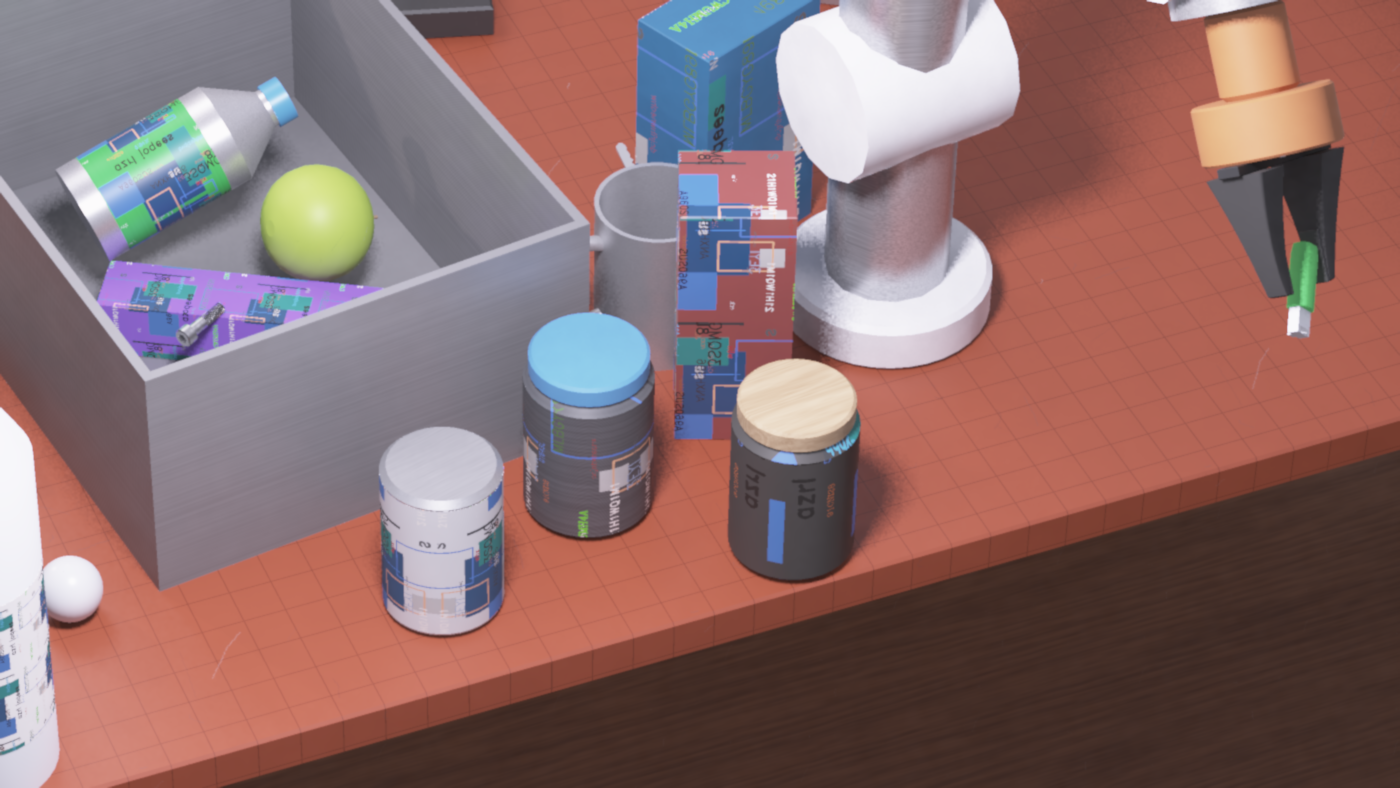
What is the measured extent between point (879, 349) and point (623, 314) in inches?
6.53

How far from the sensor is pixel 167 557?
300.5 centimetres

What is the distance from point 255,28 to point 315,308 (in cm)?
26.5

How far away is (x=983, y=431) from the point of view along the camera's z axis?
10.321 feet

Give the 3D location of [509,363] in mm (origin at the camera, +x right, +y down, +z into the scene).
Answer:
(-118, -19, 3062)

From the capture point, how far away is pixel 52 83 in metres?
3.264

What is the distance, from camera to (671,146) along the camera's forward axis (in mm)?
3202

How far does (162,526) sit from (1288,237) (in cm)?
80.1

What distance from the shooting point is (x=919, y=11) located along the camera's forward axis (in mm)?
3030

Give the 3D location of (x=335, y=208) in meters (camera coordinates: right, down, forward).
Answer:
(-0.231, -0.118, 3.147)

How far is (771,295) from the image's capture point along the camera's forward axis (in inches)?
120.31

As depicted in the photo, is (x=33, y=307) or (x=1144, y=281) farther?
(x=1144, y=281)

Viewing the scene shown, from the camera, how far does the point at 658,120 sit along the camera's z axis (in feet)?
10.493

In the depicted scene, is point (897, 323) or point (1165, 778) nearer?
point (897, 323)

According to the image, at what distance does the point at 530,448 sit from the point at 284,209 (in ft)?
0.816

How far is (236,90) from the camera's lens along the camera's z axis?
132.02 inches

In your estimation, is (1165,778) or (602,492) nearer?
(602,492)
